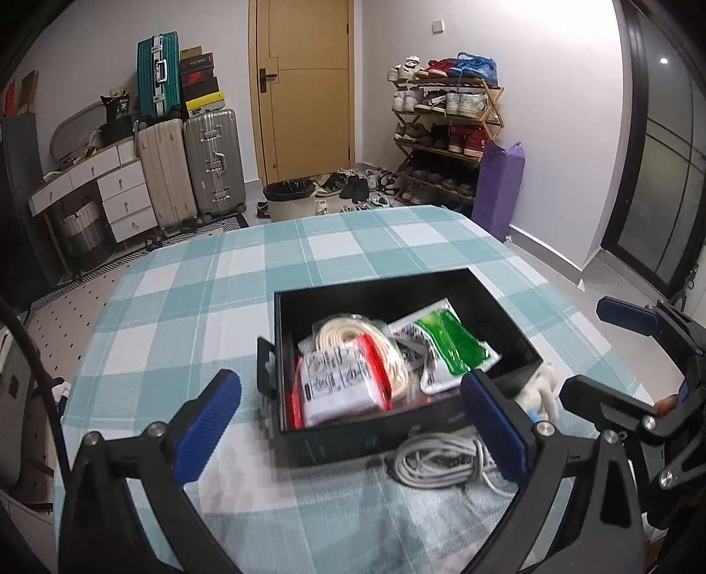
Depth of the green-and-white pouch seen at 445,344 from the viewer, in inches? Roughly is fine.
8 inches
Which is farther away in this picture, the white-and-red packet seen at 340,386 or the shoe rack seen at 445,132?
the shoe rack
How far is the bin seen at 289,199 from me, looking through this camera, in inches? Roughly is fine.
44 inches
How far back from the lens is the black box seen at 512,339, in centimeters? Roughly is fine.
18 centimeters
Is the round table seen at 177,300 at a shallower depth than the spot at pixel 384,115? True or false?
true
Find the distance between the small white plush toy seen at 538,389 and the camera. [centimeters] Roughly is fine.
16 centimeters
